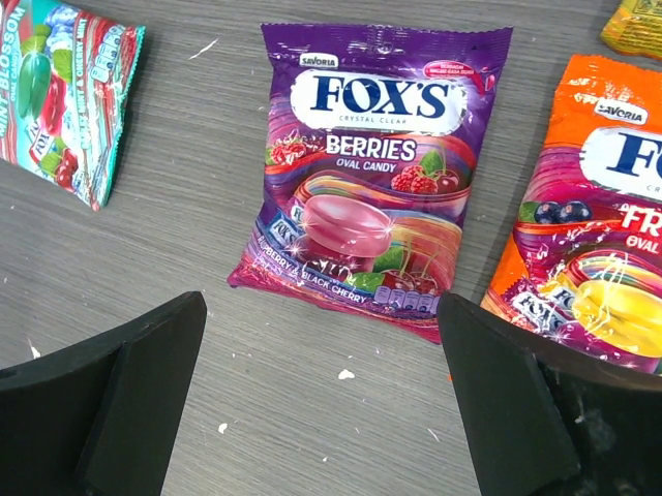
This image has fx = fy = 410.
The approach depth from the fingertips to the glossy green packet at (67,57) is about 8.1 inches.
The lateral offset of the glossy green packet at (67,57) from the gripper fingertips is 7.1 inches left.
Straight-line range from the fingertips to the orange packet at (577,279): 5.4 inches.
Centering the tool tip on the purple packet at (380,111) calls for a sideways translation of 1.3 inches right.
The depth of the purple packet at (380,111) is 8.8 inches.
